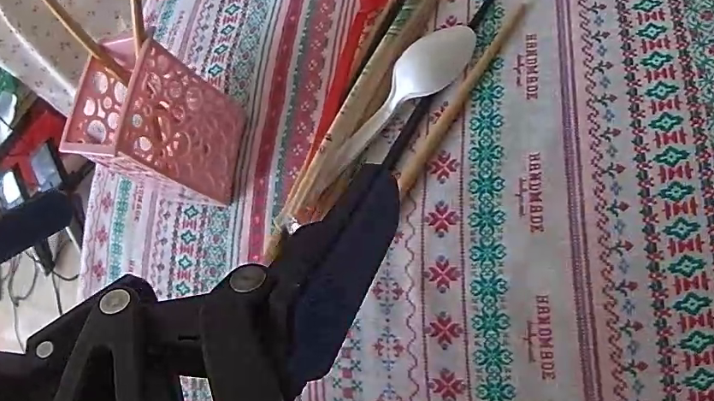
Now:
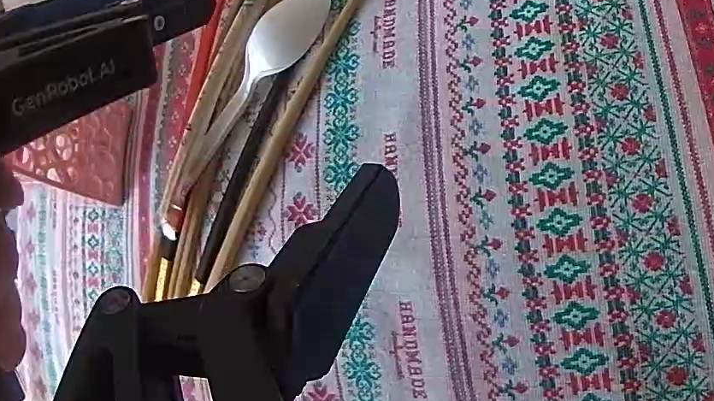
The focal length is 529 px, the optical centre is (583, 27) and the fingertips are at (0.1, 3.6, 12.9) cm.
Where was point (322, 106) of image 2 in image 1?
[466, 128]
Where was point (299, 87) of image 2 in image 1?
[445, 111]
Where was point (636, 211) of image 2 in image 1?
out of view
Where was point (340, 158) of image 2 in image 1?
[485, 173]
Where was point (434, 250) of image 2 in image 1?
[573, 251]
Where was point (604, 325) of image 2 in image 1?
out of view
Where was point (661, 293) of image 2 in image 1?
out of view
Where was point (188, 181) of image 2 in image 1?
[322, 186]
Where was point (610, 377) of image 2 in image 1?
out of view
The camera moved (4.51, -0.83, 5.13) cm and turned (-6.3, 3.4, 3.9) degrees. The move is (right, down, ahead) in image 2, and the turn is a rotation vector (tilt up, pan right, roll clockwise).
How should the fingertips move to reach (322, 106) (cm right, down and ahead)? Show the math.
In image 1: (466, 128)
Lens distortion: too large to triangulate
Estimated depth ≈ 21.8 cm
Right of the camera ≈ -11.9 cm
Down from the camera ≈ 3.6 cm
From the fingertips = (right, down, depth) - fingertips = (-11.9, 3.6, 21.8) - (0.1, 3.6, 12.9) = (-12.0, 0.0, 8.9) cm
If I closed now, would that point be between the fingertips? no
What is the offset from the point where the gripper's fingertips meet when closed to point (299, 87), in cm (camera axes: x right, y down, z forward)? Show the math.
In image 1: (445, 111)
Lens distortion: too large to triangulate
Estimated depth ≈ 21.7 cm
Right of the camera ≈ -13.0 cm
Down from the camera ≈ 2.8 cm
From the fingertips = (right, down, depth) - fingertips = (-13.0, 2.8, 21.7) - (0.1, 3.6, 12.9) = (-13.1, -0.8, 8.8) cm
If I closed now, would that point be between the fingertips? no
